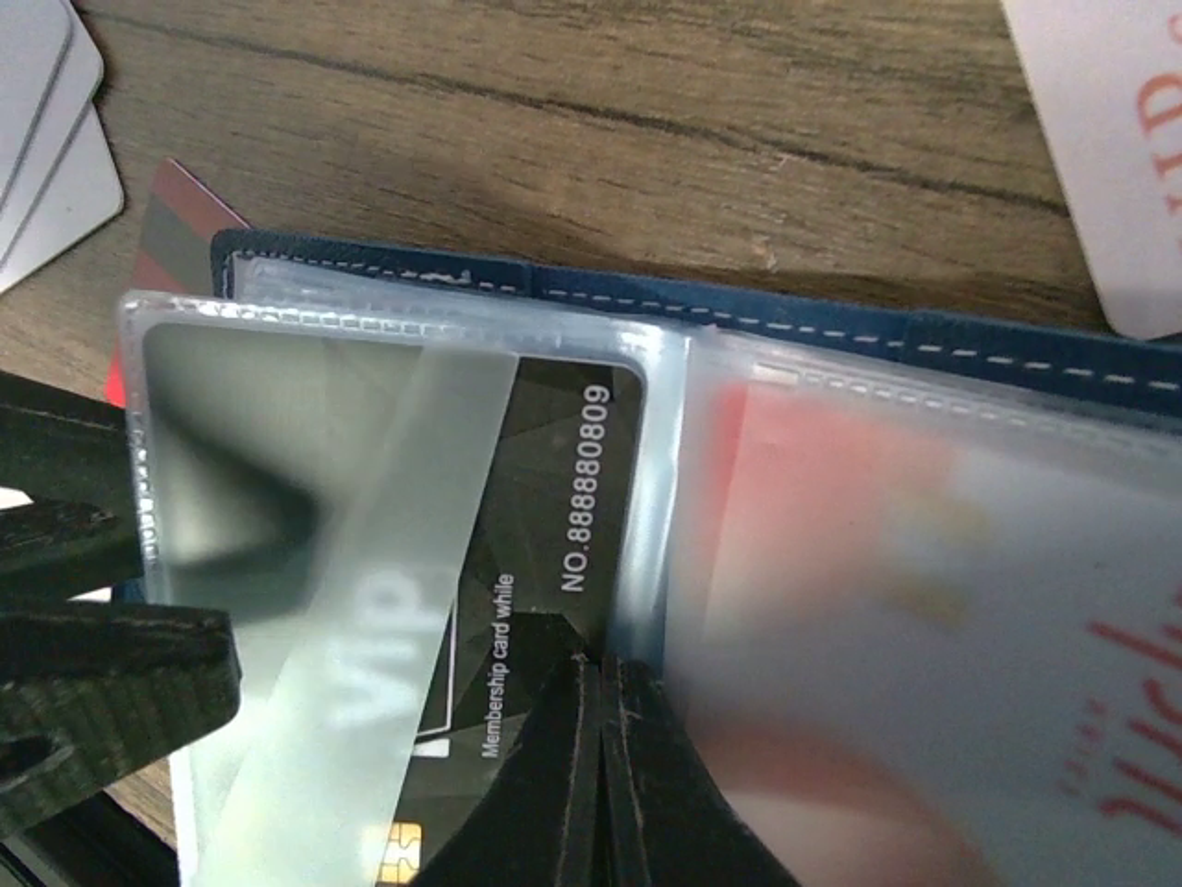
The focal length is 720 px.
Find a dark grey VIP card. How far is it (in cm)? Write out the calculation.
Position in the image: (543, 553)
Opposite edges: (456, 613), (595, 652)
Span in pixels = √((595 − 456)² + (652 − 613)²) = 144 px
True span ≈ 1.9 cm
Depth = focal length × true span ÷ span in pixels = 720 × 1.9 ÷ 144 = 9.5 cm
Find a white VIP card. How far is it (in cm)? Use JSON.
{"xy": [1101, 63], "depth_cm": 6.2}
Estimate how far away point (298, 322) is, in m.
0.08
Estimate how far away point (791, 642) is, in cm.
8.2
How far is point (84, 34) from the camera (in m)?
0.12
